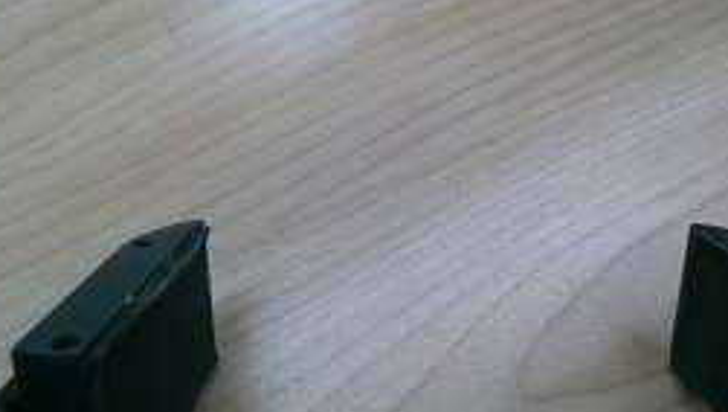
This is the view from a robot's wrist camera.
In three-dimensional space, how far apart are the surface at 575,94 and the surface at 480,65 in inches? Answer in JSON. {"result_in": 0.8}
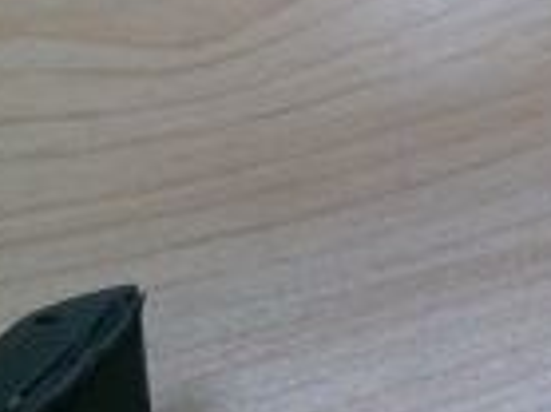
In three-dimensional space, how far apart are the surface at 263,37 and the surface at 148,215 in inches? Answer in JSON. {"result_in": 1.4}
